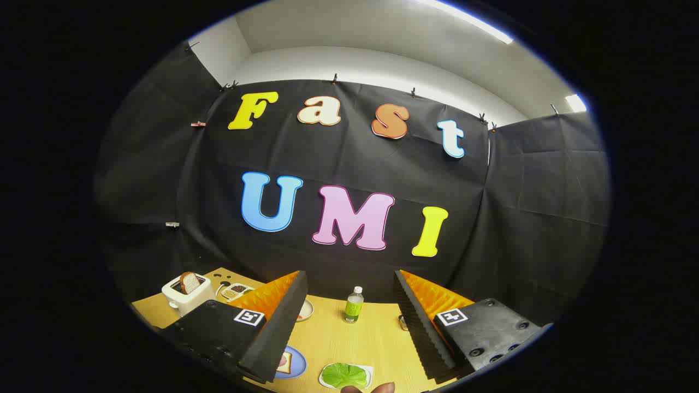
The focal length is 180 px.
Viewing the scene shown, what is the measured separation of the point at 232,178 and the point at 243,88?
78.3 centimetres

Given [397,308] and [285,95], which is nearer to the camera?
[397,308]

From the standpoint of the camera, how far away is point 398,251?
83.7 centimetres

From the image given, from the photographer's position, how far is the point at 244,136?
80.7cm

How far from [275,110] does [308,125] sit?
0.845 feet

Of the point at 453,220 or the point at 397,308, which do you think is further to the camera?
the point at 453,220

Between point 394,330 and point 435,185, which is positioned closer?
point 394,330

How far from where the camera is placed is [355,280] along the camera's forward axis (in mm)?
828

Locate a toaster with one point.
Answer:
(187, 293)

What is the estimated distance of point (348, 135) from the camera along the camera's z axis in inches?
32.50

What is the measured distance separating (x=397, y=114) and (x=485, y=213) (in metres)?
0.818

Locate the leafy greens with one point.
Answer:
(344, 375)

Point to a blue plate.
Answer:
[297, 364]

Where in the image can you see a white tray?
(368, 371)

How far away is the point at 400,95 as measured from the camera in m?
0.848

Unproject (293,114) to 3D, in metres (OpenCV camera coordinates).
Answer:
(-0.328, -0.551, 0.817)

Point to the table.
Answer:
(366,344)

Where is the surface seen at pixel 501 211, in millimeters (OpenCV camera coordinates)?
(830, 51, 760)

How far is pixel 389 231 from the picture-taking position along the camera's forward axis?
2.736 ft

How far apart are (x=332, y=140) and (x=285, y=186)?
34.6cm

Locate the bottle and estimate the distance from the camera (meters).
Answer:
[353,304], 0.560 meters

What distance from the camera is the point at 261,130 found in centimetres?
81.1

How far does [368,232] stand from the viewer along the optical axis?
82.5cm
